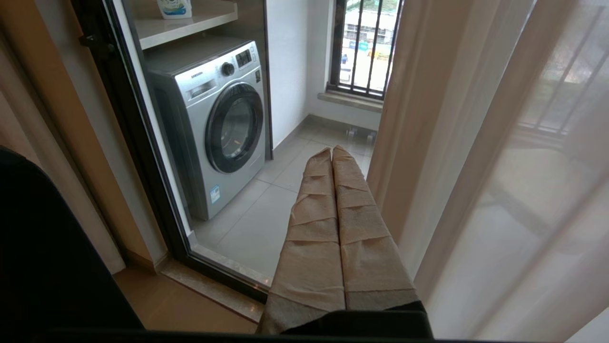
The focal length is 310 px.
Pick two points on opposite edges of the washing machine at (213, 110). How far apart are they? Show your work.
Real span ≈ 86.6 cm
Edges: (197, 37), (233, 197)
Apparent span = √((233 − 197)² + (197 − 37)²) = 164 px
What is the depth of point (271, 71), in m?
1.799
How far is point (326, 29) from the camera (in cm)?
206.4
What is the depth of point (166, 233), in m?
1.370
